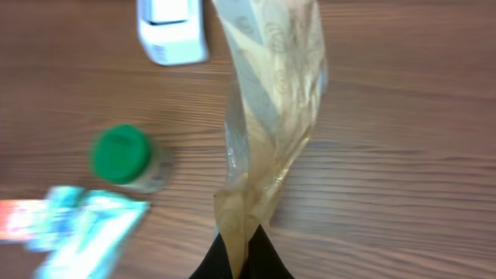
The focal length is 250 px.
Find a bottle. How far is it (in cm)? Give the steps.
Position in the image: (129, 161)
Edges: (95, 143), (170, 173)
Apparent size = √((170 − 95)² + (173 − 143)²) = 81 px
Actual size ≈ 9.2 cm
Depth = focal length × actual size ÷ apparent size = 250 × 9.2 ÷ 81 = 28.4 cm
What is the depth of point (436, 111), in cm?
32.5
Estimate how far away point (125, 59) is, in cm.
43.4
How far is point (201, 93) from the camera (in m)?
0.387
